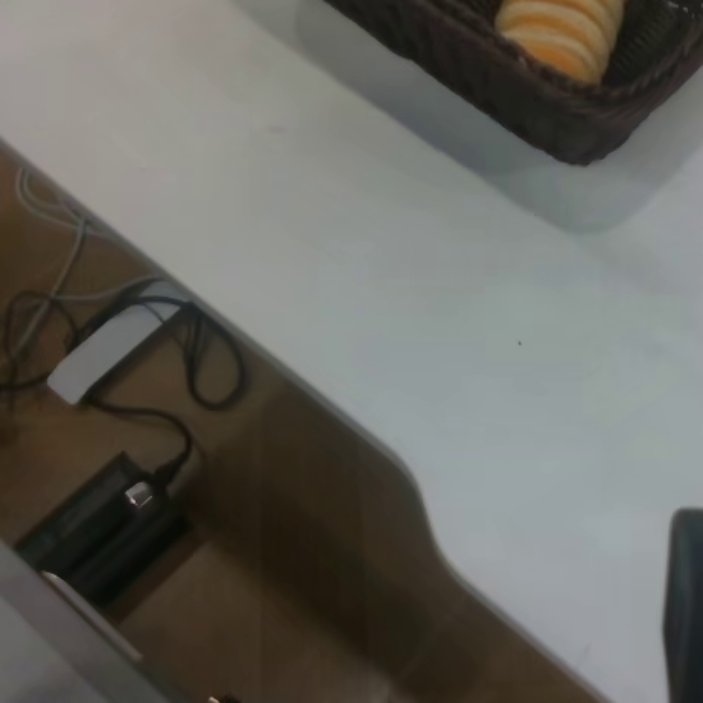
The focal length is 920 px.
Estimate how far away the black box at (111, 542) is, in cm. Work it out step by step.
True span ≈ 12.9 cm
Edge pixels: (69, 498), (139, 572)
Apparent span = √((139 − 69)² + (572 − 498)²) = 102 px
Depth = focal length × true span / apparent span = 920 × 12.9 / 102 = 116.4 cm
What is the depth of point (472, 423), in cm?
44.3
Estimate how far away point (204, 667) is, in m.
1.164
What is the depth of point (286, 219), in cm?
48.7
